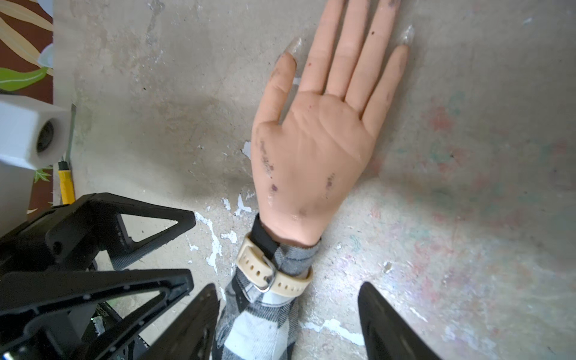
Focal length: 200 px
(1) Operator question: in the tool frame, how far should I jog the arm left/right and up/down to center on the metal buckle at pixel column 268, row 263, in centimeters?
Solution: 1.3 left / 2.2 down
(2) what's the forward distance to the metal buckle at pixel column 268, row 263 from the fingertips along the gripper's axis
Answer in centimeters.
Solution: 3.7
